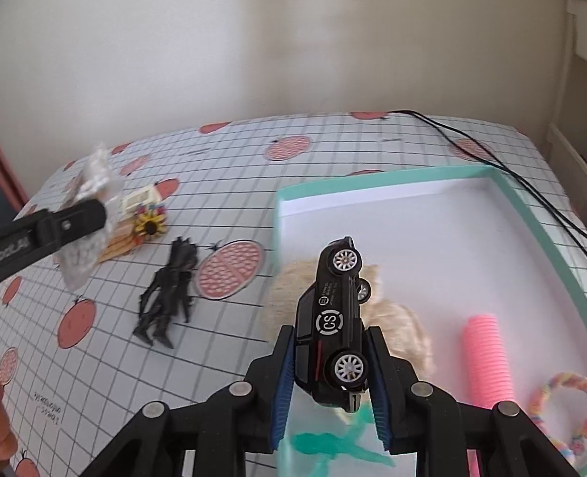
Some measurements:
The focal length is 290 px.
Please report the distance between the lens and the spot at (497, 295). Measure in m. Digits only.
0.183
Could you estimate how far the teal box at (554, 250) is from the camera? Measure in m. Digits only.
0.167
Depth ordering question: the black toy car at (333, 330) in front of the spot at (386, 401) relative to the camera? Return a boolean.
False
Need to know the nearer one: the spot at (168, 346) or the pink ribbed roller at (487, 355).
pink ribbed roller at (487, 355)
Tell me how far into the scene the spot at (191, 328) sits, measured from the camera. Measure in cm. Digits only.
22.4
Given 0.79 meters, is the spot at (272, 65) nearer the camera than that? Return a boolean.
True
